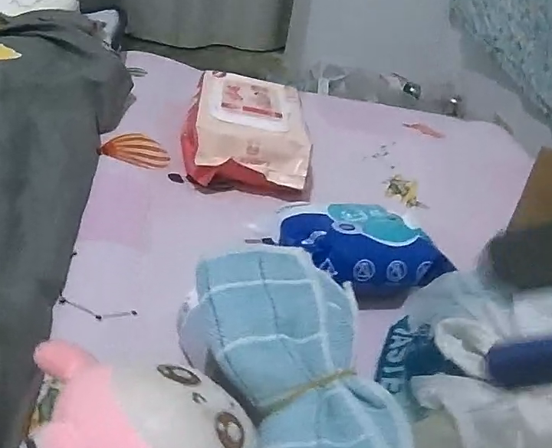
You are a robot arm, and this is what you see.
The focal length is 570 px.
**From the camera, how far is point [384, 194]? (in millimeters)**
565 millimeters

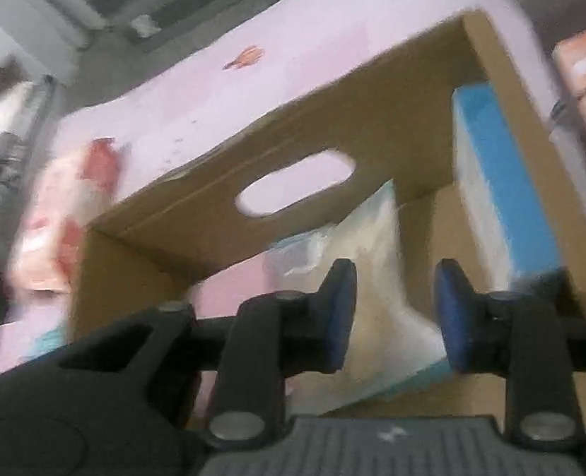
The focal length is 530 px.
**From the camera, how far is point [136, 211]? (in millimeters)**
308 millimeters

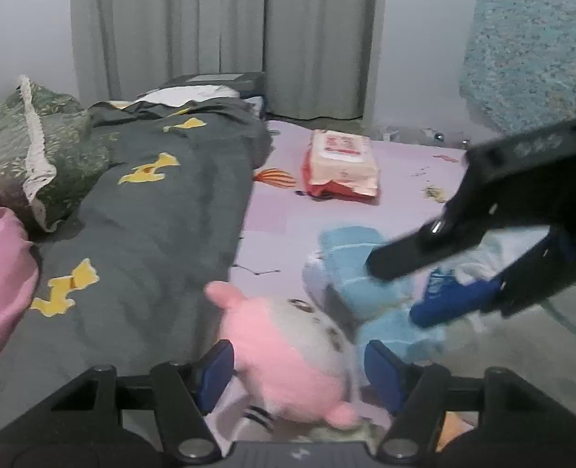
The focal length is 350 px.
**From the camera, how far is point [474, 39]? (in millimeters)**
1603 millimeters

